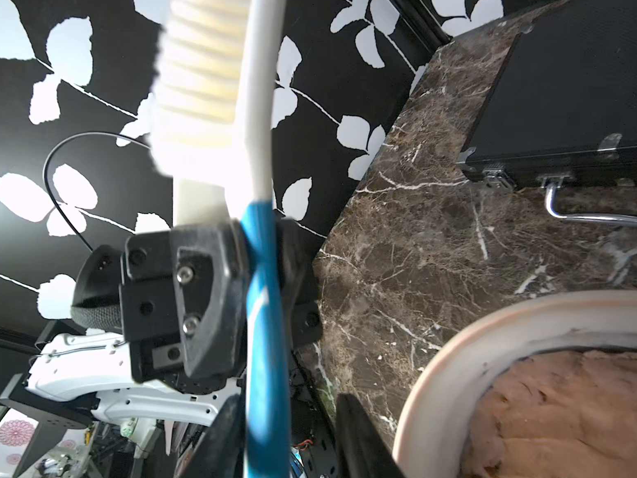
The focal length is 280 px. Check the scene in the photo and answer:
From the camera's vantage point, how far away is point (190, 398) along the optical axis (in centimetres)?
35.9

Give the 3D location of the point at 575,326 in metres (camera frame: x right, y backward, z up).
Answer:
(0.137, -0.165, -0.044)

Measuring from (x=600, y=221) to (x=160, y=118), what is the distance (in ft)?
1.30

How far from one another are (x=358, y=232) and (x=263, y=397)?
546 mm

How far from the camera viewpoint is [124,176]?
1.641ft

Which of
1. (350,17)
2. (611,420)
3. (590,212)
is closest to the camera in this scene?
(611,420)

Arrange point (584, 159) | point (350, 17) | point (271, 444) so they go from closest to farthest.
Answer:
1. point (271, 444)
2. point (584, 159)
3. point (350, 17)

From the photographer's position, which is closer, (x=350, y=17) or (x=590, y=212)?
(x=590, y=212)

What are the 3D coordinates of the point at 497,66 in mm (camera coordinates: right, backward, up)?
(296, -511, 270)

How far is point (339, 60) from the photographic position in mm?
627

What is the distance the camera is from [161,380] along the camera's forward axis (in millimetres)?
131

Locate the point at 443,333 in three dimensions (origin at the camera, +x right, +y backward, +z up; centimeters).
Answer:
(15.9, -37.8, -11.5)

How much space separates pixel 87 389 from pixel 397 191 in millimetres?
562

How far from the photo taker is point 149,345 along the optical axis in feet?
0.43

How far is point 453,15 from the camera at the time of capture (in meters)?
0.62

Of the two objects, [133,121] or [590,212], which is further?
[133,121]

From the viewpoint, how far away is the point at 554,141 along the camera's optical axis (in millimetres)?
318

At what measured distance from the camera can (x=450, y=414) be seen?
0.20 m

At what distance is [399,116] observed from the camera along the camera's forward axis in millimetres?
676

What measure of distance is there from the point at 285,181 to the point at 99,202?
391 millimetres

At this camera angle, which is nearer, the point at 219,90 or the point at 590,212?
the point at 219,90

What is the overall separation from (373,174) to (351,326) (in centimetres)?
32.9

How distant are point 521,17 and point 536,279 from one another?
1.450ft
